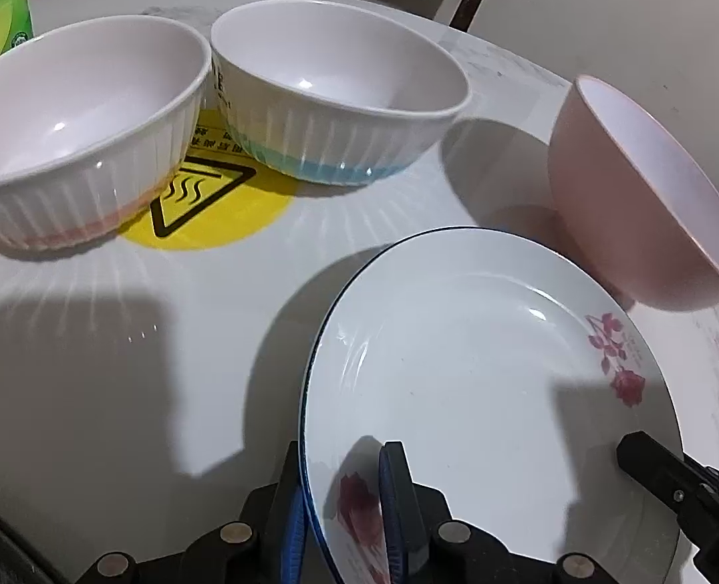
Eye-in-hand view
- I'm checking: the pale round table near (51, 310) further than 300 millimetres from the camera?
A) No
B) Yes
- A)
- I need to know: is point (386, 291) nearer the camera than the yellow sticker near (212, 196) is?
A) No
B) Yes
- B)
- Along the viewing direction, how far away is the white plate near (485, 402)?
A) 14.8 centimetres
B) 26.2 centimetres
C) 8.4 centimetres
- A)
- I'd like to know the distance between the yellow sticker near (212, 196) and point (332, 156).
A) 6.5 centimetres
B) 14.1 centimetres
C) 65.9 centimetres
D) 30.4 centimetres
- A)
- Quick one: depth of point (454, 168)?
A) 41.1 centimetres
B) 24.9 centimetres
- B)
